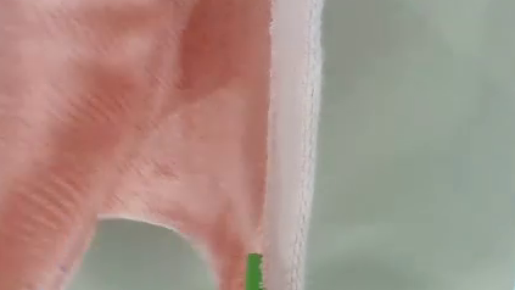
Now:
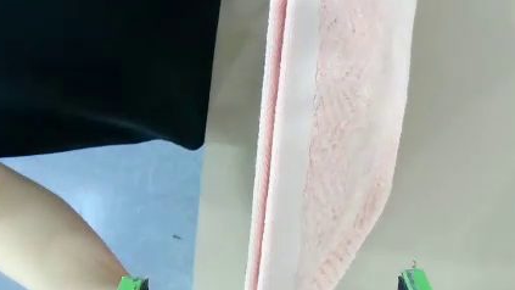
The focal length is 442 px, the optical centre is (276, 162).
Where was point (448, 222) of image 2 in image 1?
[336, 230]
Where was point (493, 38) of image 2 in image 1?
[371, 17]
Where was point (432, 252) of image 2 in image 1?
[322, 265]
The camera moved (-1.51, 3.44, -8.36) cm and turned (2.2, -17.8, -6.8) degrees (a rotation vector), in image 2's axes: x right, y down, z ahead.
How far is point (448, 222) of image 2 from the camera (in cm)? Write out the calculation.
In image 1: (336, 230)
Lens distortion: too large to triangulate
Estimated depth ≈ 52.6 cm
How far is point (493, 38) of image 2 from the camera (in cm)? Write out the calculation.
In image 1: (371, 17)
Lens distortion: too large to triangulate
Estimated depth ≈ 48.3 cm
